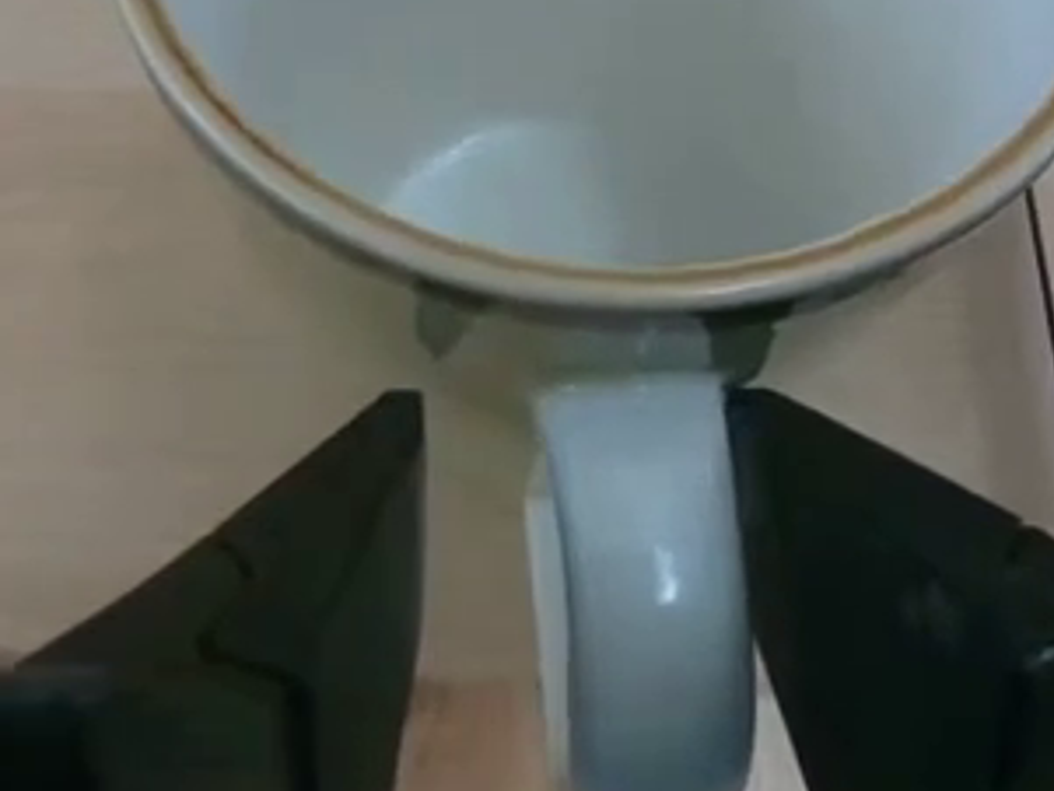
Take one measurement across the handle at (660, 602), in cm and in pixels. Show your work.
Physical size: about 1.5 cm
Edge pixels: (565, 611), (743, 595)
Size in pixels = sqrt((743 - 565)^2 + (611 - 595)^2) = 179 px
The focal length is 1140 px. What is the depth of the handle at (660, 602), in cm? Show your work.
Distance from the camera = focal length * physical size / size in pixels = 1140 * 1.5 / 179 = 9.6 cm
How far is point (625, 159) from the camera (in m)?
0.177
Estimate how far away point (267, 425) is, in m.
0.202
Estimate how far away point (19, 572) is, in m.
0.191
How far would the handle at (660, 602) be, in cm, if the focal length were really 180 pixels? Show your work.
Distance from the camera = focal length * physical size / size in pixels = 180 * 1.5 / 179 = 1.5 cm
